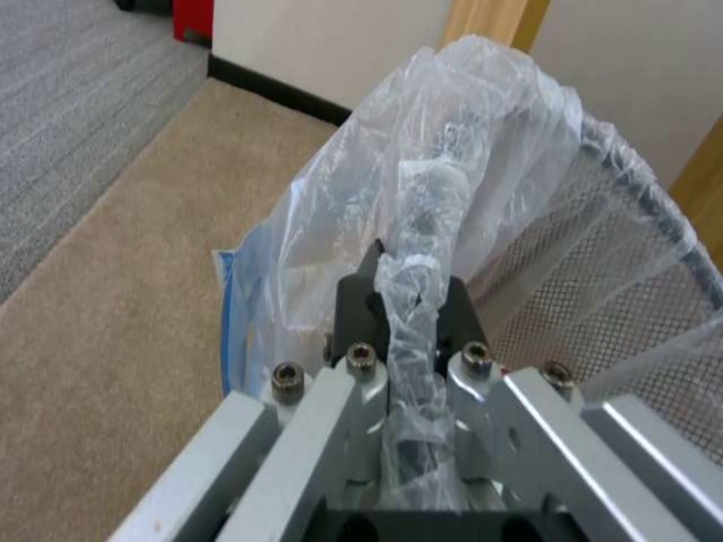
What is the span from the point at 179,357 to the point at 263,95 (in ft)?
2.48

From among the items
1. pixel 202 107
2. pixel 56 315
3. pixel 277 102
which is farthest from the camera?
pixel 277 102

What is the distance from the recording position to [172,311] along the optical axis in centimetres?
54.8

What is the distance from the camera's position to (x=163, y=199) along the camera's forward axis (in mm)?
693

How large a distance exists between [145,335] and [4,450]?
0.543ft

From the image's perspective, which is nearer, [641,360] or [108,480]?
[641,360]

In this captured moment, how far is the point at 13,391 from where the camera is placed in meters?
0.42

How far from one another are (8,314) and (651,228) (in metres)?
0.68

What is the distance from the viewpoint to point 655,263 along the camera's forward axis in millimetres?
194

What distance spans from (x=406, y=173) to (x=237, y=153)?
2.666 ft

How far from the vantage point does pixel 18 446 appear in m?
0.39

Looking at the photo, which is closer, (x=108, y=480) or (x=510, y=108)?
(x=510, y=108)

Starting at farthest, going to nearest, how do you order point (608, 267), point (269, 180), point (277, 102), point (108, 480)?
point (277, 102) → point (269, 180) → point (108, 480) → point (608, 267)

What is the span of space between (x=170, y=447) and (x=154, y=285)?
0.22 metres

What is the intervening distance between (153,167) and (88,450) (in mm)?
472

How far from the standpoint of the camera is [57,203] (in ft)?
2.00

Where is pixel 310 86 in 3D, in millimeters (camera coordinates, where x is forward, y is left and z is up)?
(1067, 150, 405)

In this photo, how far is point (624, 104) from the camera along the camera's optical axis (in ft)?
3.38

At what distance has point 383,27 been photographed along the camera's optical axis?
982 mm

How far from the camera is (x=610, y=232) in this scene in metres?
0.20

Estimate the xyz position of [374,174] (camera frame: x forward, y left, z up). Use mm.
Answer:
(159, -5, 32)

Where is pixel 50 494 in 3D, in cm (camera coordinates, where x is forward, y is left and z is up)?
(37.3, 32.2, -17.3)

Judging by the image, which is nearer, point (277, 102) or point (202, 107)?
point (202, 107)
